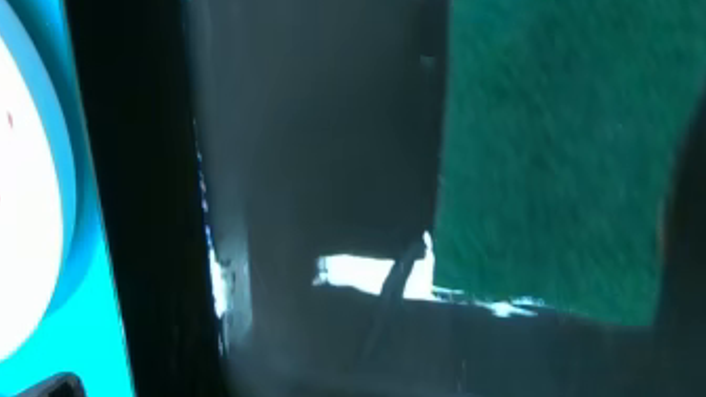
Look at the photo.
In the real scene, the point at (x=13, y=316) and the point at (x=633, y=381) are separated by twenty-one centimetres, point to point.
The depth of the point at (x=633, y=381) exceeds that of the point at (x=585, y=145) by six centimetres.
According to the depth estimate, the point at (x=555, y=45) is fourteen centimetres from the camera.
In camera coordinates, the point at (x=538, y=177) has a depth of fifteen centimetres.
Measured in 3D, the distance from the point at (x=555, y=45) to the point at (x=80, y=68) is eleven centimetres.
